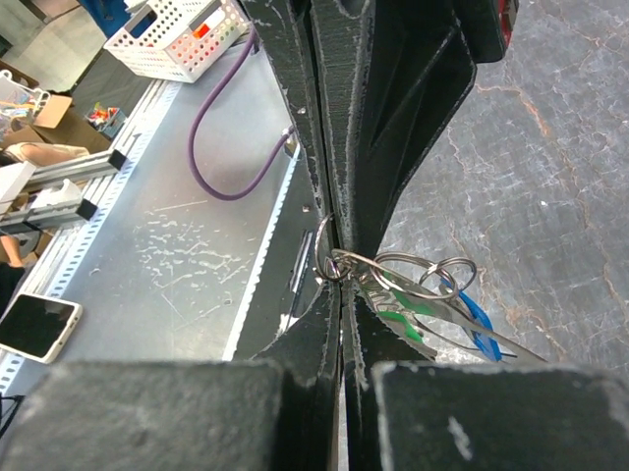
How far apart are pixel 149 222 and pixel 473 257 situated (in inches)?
18.20

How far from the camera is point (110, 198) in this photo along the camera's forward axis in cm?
72.6

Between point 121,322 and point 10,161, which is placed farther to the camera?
point 10,161

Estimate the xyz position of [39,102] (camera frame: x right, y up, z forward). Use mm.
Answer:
(-1669, 813, 2714)

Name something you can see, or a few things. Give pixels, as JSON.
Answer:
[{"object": "key", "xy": [483, 339]}, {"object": "rings", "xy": [394, 270]}]

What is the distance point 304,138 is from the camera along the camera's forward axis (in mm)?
127

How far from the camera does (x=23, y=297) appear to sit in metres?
0.674

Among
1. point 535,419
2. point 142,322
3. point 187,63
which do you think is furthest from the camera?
point 187,63

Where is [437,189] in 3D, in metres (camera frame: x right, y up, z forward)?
(0.123, 0.045, 0.413)

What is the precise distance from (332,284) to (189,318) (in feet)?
1.257

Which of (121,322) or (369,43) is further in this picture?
(121,322)

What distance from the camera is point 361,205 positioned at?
5.12 inches

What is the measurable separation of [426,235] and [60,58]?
15.890ft

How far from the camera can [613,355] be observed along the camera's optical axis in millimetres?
268

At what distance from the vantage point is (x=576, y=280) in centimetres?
30.5

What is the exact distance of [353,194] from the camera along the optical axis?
0.126 m

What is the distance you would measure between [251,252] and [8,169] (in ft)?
2.152

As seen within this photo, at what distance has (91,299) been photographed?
591 millimetres
